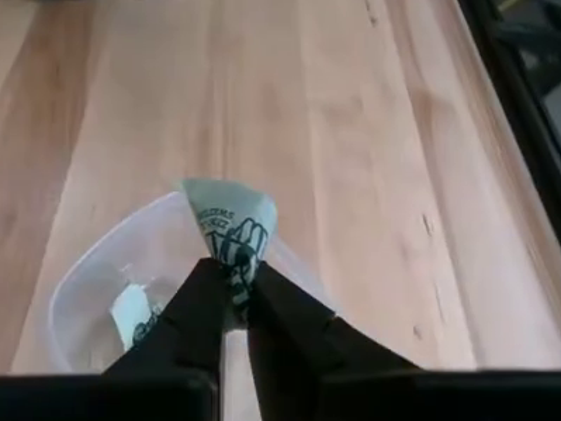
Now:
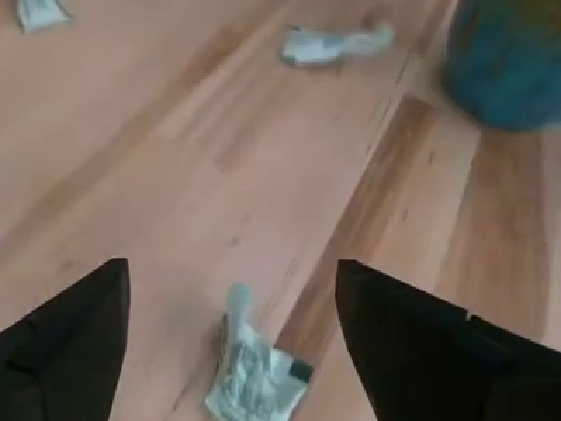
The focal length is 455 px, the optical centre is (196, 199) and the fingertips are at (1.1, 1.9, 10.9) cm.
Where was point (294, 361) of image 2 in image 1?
out of view
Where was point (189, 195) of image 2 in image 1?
out of view
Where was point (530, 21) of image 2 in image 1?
out of view
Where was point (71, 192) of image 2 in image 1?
out of view
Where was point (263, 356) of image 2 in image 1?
out of view
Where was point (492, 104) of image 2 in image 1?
out of view
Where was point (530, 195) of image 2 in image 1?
[78, 49]
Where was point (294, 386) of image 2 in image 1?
out of view
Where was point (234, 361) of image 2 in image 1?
out of view
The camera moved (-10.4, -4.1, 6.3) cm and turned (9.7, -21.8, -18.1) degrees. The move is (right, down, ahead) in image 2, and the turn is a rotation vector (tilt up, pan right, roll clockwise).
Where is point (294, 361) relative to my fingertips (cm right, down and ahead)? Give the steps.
Match in image 1: out of view, so can't triangulate
Depth by eye ≈ 14.3 cm
Right of the camera = (x - centre x) · depth / focal length = (294 - 196) · 14.3 / 455 = 3.1 cm
Down from the camera = (y - centre y) · depth / focal length = (361 - 199) · 14.3 / 455 = 5.1 cm
Offset = (right, down, depth) - fingertips = (3.1, 5.1, 14.3) - (1.1, 1.9, 10.9) = (2.0, 3.2, 3.4) cm
Between the fingers? no
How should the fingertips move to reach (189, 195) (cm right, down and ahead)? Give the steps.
Match in image 1: out of view, so can't triangulate
Depth by eye ≈ 18.3 cm
Right of the camera = (x - centre x) · depth / focal length = (189 - 196) · 18.3 / 455 = -0.3 cm
Down from the camera = (y - centre y) · depth / focal length = (195 - 199) · 18.3 / 455 = -0.2 cm
Offset = (right, down, depth) - fingertips = (-0.3, -0.2, 18.3) - (1.1, 1.9, 10.9) = (-1.4, -2.1, 7.4) cm
Between the fingers? no
